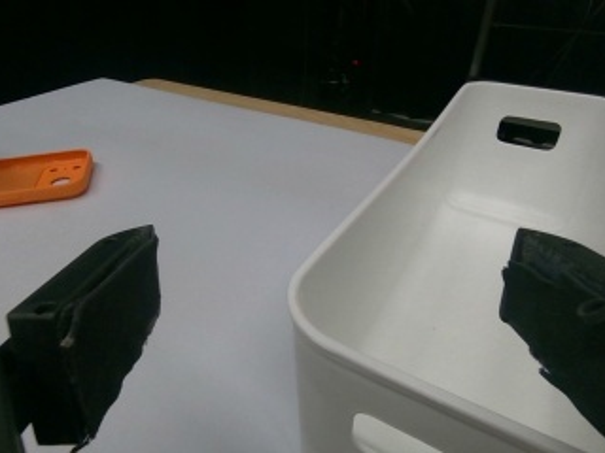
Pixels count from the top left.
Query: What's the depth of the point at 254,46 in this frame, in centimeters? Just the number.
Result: 148.8
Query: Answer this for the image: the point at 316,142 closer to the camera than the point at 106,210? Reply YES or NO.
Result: NO.
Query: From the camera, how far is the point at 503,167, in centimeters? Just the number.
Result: 32.0
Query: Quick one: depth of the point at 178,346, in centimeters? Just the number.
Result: 21.6
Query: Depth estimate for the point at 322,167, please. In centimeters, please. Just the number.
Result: 39.6
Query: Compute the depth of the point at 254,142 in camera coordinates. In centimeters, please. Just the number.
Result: 44.0
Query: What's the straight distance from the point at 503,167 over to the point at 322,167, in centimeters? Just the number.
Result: 15.6
